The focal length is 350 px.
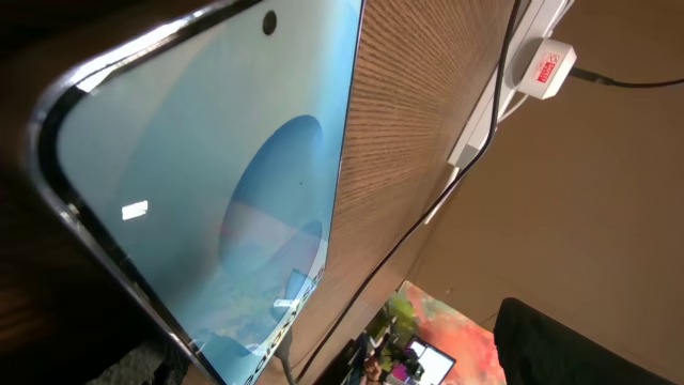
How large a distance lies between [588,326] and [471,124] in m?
0.682

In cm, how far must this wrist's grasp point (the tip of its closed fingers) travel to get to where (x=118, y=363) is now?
5.1

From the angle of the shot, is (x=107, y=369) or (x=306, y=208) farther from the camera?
(x=306, y=208)

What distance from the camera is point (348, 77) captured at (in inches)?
3.94

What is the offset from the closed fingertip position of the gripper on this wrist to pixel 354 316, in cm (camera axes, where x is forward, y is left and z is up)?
(32.5, -1.5, -11.5)

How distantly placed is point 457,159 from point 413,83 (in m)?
0.251

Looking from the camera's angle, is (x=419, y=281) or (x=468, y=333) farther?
(x=468, y=333)

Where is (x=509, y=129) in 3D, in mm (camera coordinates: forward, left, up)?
(768, -370, 142)

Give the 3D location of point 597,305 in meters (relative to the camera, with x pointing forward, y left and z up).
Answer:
(0.748, -0.556, -0.243)

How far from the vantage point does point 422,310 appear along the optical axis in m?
2.485

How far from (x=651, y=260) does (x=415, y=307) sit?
1.955 metres

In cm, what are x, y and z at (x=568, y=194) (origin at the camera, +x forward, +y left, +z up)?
(73.2, -47.9, -0.1)

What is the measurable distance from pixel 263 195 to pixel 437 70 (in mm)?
126

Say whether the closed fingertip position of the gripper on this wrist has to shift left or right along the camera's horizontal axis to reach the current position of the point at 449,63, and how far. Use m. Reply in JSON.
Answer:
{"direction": "right", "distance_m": 0.059}

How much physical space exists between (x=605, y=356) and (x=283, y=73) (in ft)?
0.274

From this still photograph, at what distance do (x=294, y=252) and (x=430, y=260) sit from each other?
0.840m

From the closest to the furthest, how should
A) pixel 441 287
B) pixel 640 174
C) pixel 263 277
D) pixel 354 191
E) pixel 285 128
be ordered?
pixel 285 128 < pixel 263 277 < pixel 354 191 < pixel 640 174 < pixel 441 287

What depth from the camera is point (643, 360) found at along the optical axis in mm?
724

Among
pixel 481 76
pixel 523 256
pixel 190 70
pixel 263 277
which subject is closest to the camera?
pixel 190 70

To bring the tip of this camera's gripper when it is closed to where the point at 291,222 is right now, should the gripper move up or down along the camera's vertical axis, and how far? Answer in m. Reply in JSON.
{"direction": "up", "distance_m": 0.024}

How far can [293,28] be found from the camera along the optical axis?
7.0 cm

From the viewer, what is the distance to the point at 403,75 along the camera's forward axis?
14.2 centimetres

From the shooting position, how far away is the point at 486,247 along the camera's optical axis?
33.20 inches

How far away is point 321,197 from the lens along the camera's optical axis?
5.07 inches

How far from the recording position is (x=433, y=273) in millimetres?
917

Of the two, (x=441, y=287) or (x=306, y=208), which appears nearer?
(x=306, y=208)

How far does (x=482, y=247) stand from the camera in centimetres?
84.8
